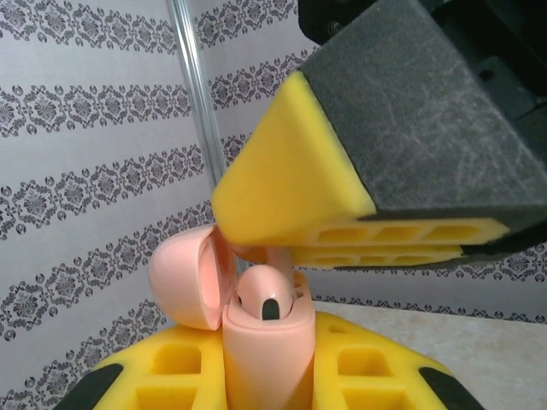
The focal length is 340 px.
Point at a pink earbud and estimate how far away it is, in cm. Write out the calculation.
Location: (265, 289)
Opposite edges: (236, 292), (292, 292)
Apparent size = 292 - 236 = 56 px
Physical size ≈ 1.2 cm
Distance = focal length * physical size / apparent size = 340 * 1.2 / 56 = 7.3 cm
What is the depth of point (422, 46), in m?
0.061
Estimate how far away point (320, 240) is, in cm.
7.1
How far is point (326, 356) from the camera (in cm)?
6.5
